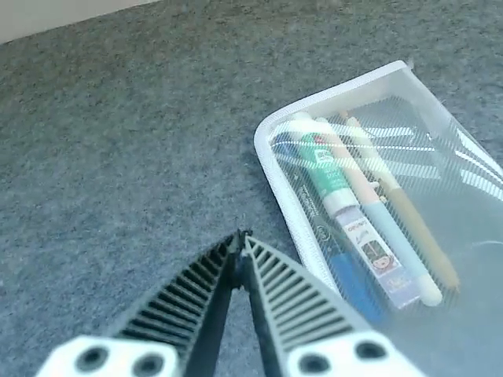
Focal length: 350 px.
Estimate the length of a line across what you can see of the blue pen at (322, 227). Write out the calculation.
Real size ≈ 14.3 cm
Edge pixels: (273, 142), (377, 322)
Size in the image = √((377 - 273)² + (322 - 142)²) = 208 px
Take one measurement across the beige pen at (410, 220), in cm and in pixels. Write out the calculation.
Real size ≈ 13.8 cm
Edge pixels: (346, 121), (455, 289)
Size in the image = √((455 - 346)² + (289 - 121)²) = 200 px
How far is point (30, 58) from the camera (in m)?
0.41
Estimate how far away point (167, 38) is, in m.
0.39
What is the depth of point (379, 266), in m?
0.20
